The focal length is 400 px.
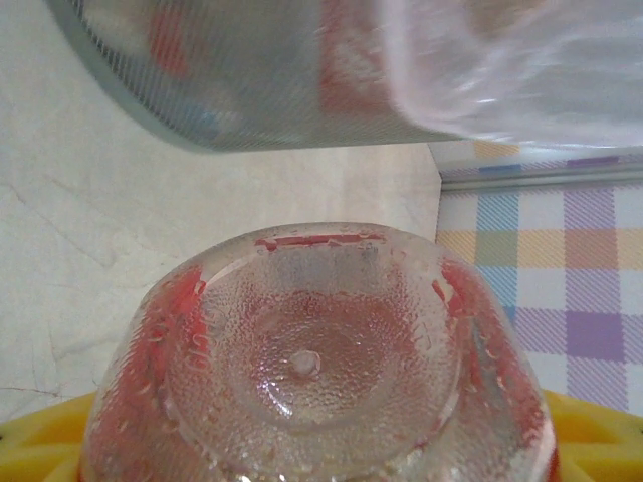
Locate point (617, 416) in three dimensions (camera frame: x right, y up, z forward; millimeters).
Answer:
(51, -30, 67)

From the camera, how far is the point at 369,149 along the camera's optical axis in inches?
21.42

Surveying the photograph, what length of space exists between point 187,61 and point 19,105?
0.081m

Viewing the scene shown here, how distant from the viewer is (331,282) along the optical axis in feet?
0.267

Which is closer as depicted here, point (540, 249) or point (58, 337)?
point (58, 337)

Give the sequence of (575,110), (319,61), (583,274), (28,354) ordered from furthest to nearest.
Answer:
(583,274) → (28,354) → (319,61) → (575,110)

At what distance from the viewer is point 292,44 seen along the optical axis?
14.8 cm

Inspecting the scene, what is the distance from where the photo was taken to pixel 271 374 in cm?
7.0

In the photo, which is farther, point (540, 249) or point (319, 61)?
point (540, 249)

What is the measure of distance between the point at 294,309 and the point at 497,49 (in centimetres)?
9.2

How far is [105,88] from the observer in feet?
0.701

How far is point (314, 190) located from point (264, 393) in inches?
14.04

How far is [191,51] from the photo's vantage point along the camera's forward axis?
0.172 metres

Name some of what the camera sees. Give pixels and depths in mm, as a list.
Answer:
- bin wall (231, 90): 186 mm

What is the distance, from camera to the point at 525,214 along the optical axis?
2.874 ft

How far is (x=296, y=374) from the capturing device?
0.232 ft

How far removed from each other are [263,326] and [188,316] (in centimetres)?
1.4

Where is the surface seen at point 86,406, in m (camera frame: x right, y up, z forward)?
(-0.042, -0.030, 0.072)
